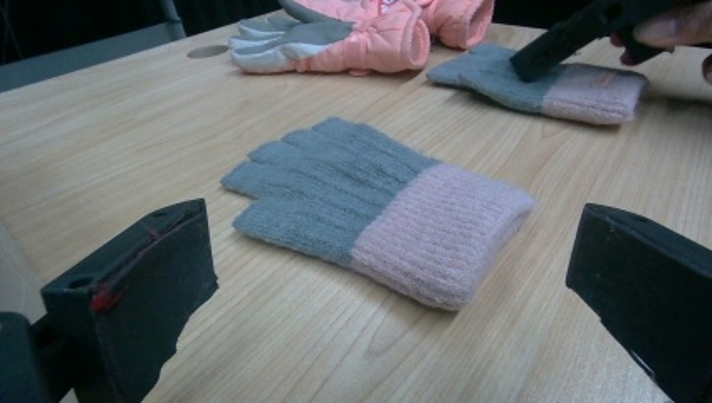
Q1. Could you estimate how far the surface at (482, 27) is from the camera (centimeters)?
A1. ~39.6 cm

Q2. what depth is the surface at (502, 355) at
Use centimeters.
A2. ~13.0 cm

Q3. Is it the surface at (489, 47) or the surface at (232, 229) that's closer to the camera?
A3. the surface at (232, 229)

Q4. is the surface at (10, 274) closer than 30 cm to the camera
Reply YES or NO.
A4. YES

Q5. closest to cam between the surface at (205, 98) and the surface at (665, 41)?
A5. the surface at (665, 41)

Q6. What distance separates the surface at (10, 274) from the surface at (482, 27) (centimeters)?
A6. ~43.8 cm

